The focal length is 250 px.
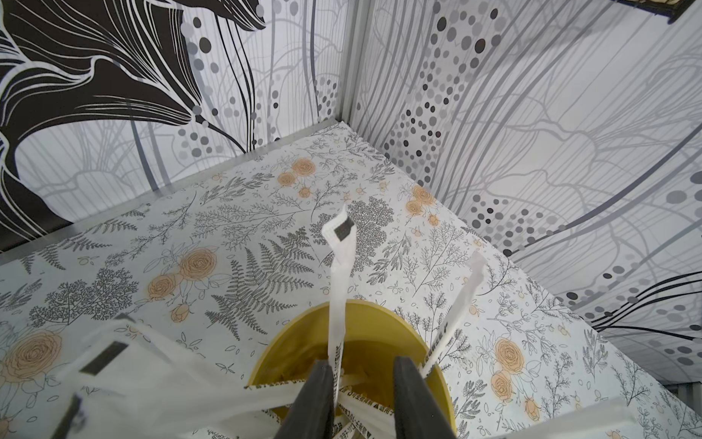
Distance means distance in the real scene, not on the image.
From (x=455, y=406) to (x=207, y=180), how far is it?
0.432 meters

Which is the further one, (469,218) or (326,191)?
(469,218)

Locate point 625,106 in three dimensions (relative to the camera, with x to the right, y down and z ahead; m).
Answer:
(0.319, -0.123, 0.287)

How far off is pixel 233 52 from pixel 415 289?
15.46 inches

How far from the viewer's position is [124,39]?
0.922 feet

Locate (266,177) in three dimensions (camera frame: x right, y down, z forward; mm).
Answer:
(-134, -62, 419)

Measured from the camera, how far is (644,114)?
27.9cm

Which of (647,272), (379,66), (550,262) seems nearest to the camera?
(647,272)

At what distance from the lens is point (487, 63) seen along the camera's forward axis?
0.364m

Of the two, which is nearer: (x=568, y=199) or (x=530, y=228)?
(x=568, y=199)

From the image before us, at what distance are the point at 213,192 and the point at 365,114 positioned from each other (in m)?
0.341

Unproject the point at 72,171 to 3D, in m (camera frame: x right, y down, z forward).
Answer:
(-0.323, -0.052, 0.313)

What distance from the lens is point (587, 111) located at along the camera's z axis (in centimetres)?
31.3

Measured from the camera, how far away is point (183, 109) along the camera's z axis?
0.358 meters

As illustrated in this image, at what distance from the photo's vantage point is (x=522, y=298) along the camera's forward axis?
1.238ft

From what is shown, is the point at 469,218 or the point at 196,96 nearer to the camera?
the point at 196,96

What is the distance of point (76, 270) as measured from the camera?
0.963 ft

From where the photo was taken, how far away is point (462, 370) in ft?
0.992

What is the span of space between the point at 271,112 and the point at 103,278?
0.319 metres

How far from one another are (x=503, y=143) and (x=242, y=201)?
0.408 metres

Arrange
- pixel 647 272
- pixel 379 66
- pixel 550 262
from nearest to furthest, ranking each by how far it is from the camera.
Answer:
pixel 647 272 → pixel 550 262 → pixel 379 66

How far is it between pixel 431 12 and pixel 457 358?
1.497ft

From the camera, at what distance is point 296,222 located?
0.380 m
